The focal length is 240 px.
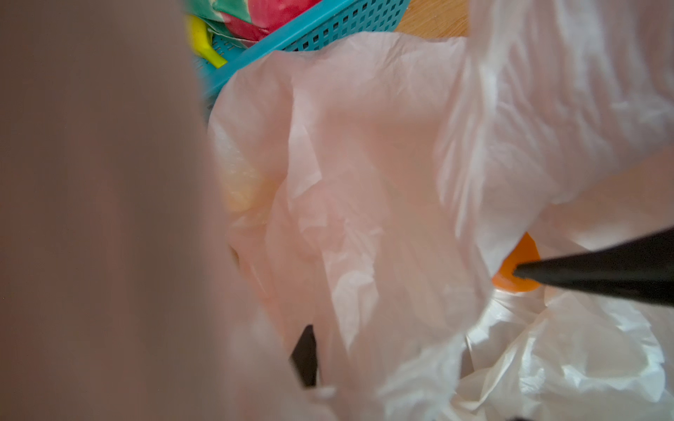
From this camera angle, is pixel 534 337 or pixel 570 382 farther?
pixel 534 337

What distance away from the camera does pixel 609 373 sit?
0.466ft

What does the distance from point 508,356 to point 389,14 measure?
32.7cm

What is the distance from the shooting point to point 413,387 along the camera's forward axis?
0.263 feet

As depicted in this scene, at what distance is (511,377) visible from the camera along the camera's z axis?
0.183 meters

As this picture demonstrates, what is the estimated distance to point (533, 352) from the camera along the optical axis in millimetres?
173

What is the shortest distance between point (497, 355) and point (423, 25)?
34.5 centimetres

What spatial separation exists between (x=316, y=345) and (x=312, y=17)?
238mm

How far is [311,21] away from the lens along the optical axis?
209 millimetres

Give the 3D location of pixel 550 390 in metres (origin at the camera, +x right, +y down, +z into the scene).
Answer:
(0.143, 0.122, 0.163)

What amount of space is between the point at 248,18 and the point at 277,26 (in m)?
0.027

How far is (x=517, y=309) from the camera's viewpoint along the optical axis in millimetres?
214

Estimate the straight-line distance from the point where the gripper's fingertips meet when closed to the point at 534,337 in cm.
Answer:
17.2

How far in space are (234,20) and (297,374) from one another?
0.911ft

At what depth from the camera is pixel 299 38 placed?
0.701 ft

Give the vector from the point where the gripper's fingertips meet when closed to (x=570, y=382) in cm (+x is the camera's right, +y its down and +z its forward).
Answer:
(14.9, 5.9, 6.0)

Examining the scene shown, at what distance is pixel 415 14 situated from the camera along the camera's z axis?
0.294m

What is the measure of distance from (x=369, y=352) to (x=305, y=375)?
2.4 cm

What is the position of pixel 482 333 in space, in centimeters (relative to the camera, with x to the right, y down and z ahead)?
(12.8, 11.3, 21.6)

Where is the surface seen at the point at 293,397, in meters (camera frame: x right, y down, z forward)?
(-0.013, 0.048, 0.062)

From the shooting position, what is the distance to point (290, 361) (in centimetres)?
7.3
